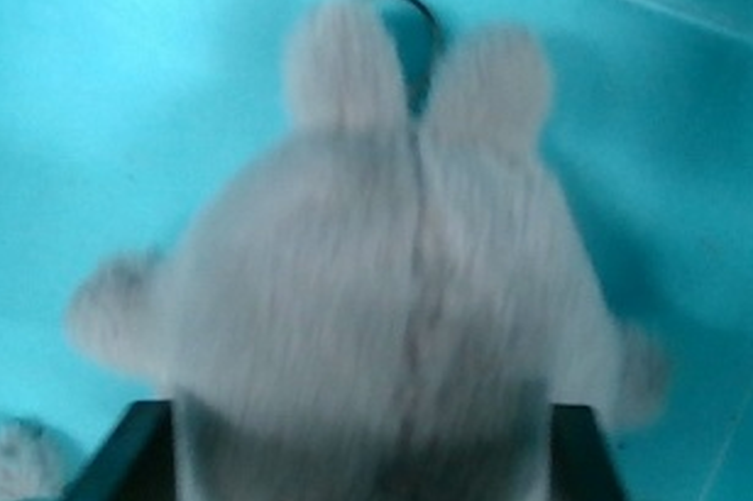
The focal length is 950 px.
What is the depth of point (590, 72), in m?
0.206
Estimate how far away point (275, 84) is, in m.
0.208
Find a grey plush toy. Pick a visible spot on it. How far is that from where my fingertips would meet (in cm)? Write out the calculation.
Where the fingertips would meet: at (358, 481), depth: about 16.4 cm
Grey plush toy: at (360, 336), depth: about 14.6 cm
Ahead = object depth - fingertip depth = 14.6 - 16.4 = -1.8 cm
Right of the fingertips: about 0.1 cm
Down from the fingertips: about -2.9 cm
Distance = sqrt(ahead^2 + right^2 + down^2) = sqrt((-1.8)^2 + 0.1^2 + (-2.9)^2) = 3.4 cm
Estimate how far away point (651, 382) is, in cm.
19.5
